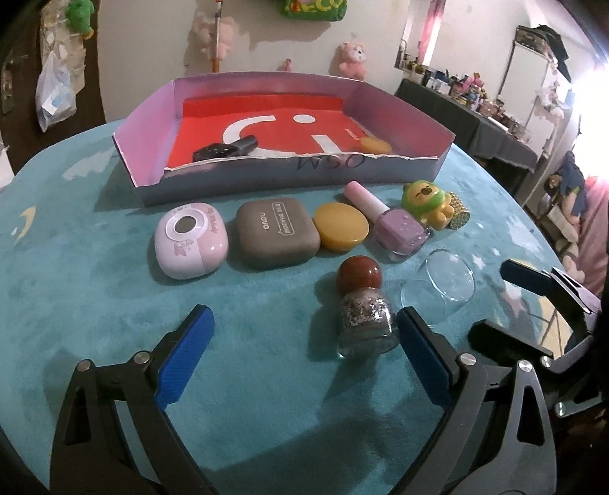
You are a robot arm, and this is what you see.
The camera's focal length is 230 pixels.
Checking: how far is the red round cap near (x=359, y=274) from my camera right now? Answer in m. Approximately 0.121 metres.
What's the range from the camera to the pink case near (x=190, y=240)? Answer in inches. Approximately 4.6 inches.
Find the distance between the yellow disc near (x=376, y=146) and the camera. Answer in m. Approximately 0.242 metres.
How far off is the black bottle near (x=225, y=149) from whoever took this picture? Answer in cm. Approximately 18.1 centimetres.
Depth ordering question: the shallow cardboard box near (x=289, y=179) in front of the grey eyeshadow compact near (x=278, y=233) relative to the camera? No.
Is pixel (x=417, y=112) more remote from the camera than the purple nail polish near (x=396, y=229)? Yes.
